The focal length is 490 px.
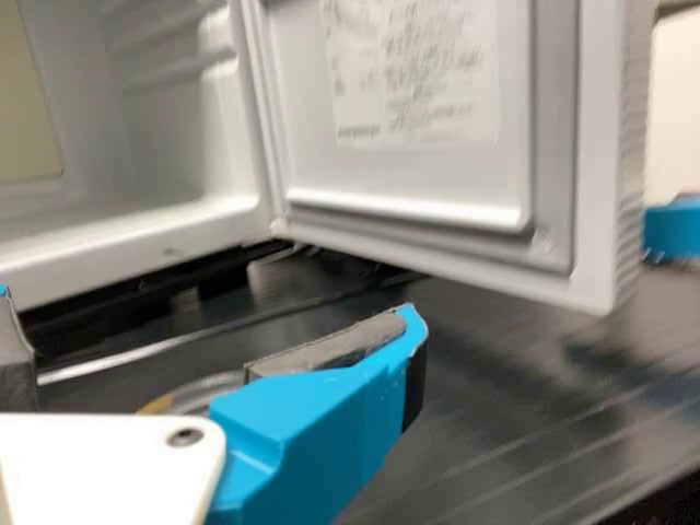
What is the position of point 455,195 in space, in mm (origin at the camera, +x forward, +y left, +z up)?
(292, -65, 37)

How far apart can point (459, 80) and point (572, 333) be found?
0.522 ft

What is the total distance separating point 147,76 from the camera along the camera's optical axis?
23.38 inches

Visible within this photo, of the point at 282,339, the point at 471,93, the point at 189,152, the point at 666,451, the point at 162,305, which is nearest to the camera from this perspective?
the point at 666,451

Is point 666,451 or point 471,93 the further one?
point 471,93

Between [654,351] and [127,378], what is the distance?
1.010ft

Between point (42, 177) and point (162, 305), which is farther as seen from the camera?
point (42, 177)

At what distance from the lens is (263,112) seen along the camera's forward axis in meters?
0.472

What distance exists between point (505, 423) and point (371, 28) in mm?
249

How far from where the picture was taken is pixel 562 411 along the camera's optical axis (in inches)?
8.76

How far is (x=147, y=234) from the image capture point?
427 mm

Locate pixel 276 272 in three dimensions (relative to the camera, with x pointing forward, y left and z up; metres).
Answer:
(0.496, 0.071, -0.015)

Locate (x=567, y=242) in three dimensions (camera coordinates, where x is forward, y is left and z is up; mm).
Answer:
(235, -105, 8)

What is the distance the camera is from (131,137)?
660mm

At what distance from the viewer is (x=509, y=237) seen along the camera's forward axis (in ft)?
0.859

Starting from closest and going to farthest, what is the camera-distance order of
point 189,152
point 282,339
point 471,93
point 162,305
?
point 471,93 < point 282,339 < point 162,305 < point 189,152

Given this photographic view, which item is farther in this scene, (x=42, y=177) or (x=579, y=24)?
(x=42, y=177)

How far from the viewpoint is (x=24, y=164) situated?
0.585m

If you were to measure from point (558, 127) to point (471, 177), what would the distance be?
0.060 meters

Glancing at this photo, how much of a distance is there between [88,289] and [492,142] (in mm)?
323

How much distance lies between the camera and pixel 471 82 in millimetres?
262

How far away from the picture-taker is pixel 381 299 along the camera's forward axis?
39.1 cm

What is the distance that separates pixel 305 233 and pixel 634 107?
30.8 centimetres
